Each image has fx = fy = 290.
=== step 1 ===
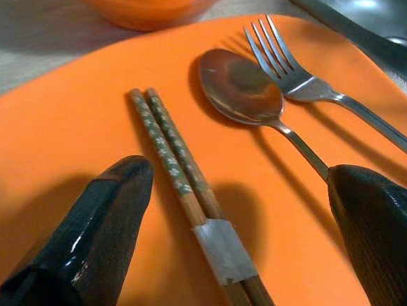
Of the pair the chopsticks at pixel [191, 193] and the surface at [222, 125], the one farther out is the surface at [222, 125].
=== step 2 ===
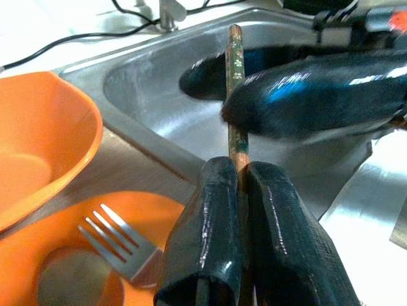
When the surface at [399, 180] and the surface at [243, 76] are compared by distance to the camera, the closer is the surface at [243, 76].
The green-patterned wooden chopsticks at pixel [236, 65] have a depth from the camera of 138mm.
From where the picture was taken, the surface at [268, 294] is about 61mm away.
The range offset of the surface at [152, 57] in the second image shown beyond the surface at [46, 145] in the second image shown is 217mm.
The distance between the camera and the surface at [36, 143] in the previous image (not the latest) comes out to 124mm.
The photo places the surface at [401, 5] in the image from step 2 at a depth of 124mm.
